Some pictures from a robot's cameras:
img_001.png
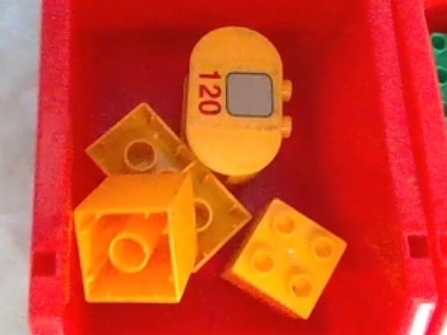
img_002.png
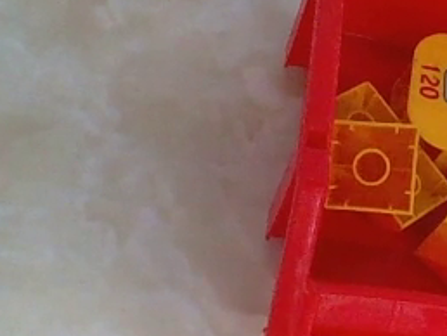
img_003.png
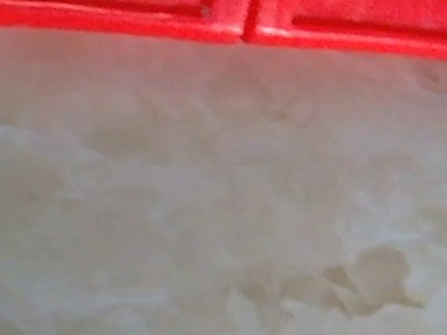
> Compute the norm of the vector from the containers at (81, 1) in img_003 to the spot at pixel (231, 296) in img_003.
Approximately 11.4 centimetres
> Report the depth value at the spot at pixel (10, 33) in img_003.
Approximately 24.2 centimetres
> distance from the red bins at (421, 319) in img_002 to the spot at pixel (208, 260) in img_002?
Approximately 9.0 centimetres
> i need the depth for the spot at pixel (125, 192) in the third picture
Approximately 23.4 centimetres
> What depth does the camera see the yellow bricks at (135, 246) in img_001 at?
Approximately 19.7 centimetres
